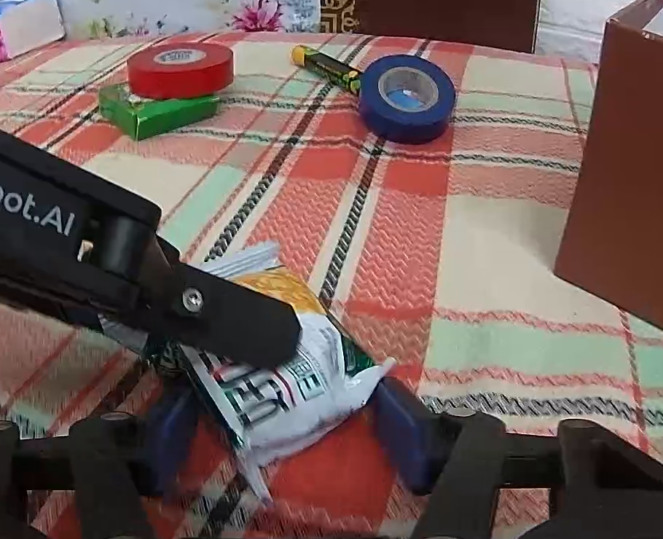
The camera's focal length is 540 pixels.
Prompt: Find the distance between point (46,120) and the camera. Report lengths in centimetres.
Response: about 34.4 centimetres

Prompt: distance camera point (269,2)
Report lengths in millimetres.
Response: about 491 millimetres

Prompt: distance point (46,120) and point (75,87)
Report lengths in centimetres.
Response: about 6.4 centimetres

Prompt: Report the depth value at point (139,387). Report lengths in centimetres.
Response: about 16.6 centimetres

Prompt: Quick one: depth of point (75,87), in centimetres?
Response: about 39.2 centimetres

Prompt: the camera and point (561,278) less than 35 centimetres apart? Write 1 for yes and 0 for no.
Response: 1

